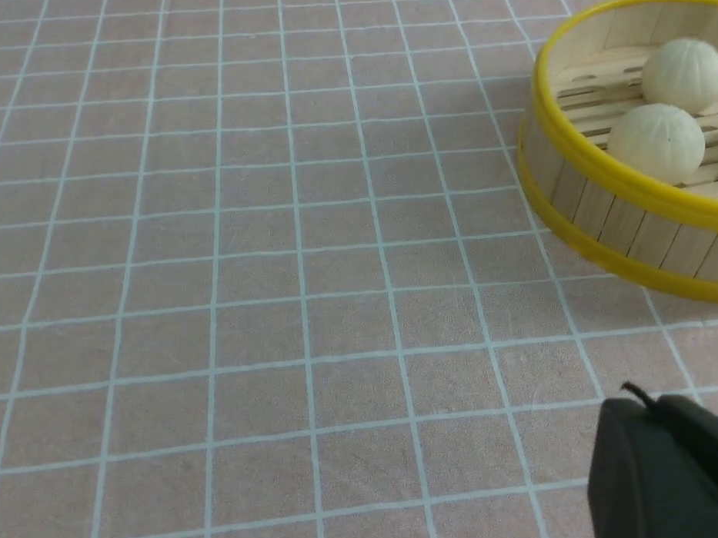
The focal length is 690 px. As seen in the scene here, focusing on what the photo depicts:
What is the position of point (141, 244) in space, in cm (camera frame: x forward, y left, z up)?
(41.0, 12.7, 1.5)

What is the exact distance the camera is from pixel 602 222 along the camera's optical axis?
378 millimetres

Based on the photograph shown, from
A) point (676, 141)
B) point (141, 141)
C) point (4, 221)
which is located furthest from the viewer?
point (141, 141)

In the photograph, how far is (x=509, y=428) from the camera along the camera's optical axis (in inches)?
13.02

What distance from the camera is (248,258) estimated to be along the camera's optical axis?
1.320ft

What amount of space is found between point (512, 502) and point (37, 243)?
0.301 metres

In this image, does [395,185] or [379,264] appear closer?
[379,264]

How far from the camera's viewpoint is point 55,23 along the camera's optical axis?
1.849 ft

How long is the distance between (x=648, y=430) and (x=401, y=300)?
11.07 inches

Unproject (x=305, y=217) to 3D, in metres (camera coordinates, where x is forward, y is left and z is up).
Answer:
(0.424, 0.032, 0.032)

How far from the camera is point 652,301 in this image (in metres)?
0.380

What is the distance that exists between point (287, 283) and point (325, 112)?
156mm

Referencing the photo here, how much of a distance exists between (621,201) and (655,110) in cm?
6.5

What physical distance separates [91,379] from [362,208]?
18.2cm

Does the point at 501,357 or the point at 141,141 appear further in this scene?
the point at 141,141

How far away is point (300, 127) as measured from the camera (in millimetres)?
480

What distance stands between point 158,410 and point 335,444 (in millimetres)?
88

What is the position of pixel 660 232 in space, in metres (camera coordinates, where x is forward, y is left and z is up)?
(0.359, -0.157, 0.019)

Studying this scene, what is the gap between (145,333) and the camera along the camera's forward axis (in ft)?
1.207

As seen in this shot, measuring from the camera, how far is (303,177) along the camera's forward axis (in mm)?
447

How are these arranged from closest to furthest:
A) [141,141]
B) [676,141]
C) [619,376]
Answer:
1. [619,376]
2. [676,141]
3. [141,141]

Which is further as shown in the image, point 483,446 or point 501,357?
point 501,357

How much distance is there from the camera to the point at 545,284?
38.8 centimetres
